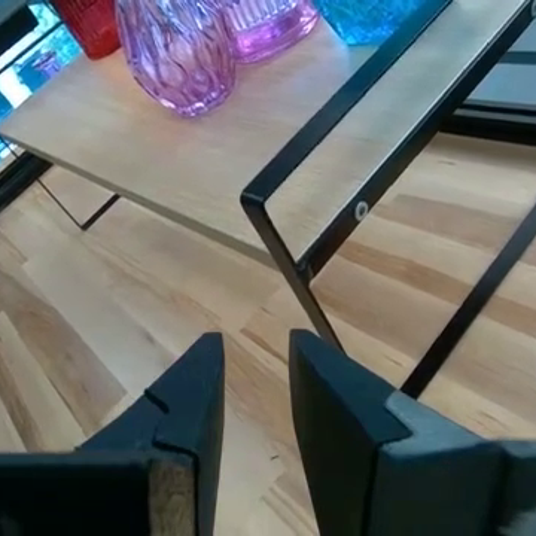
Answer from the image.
how far is the red vase at <100, 43> away from the gripper tips -> Something like 16.3 inches.
Fingertips to the blue vase at <365, 21>: how far? -> Something like 7.6 inches.
How far should the hand move laterally to line up with the wider ribbed pink-purple jar-shaped vase at <173, 30>? -> 1.2 inches left to line up with the wider ribbed pink-purple jar-shaped vase at <173, 30>.
How far forward, along the gripper's axis, is the wider ribbed pink-purple jar-shaped vase at <173, 30> from the tips of the jaws? -> The wider ribbed pink-purple jar-shaped vase at <173, 30>: 6.8 inches.
